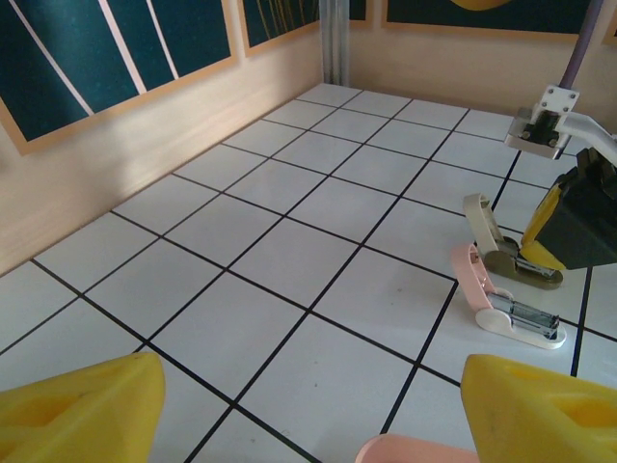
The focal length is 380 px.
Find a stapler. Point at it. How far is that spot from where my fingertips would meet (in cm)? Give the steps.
Where the fingertips would meet: pixel (312, 372), depth ≈ 9.4 cm
Stapler: pixel (504, 260), depth ≈ 34.6 cm
Forward = object depth - fingertip depth = 34.6 - 9.4 = 25.2 cm
Right of the fingertips ≈ 17.9 cm
Down from the fingertips ≈ -0.9 cm
Distance = √(forward² + right² + down²) = √(25.2² + 17.9² + (-0.9)²) = 30.9 cm
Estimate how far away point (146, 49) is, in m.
0.46
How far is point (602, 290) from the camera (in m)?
0.34
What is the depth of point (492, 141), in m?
0.55
